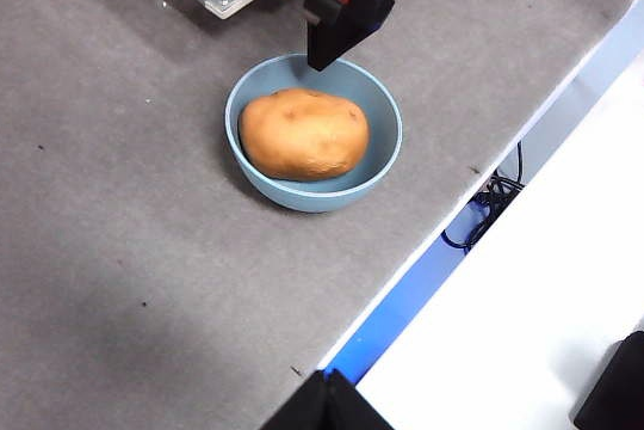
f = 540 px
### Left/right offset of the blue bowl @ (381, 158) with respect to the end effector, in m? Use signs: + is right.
0.038

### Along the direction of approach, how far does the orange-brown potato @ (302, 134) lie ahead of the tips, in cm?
27.7

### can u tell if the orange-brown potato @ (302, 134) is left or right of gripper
left

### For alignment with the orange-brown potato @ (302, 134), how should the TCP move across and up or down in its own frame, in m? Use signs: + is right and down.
[-0.017, -0.033]

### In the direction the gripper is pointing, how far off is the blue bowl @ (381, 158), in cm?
28.1

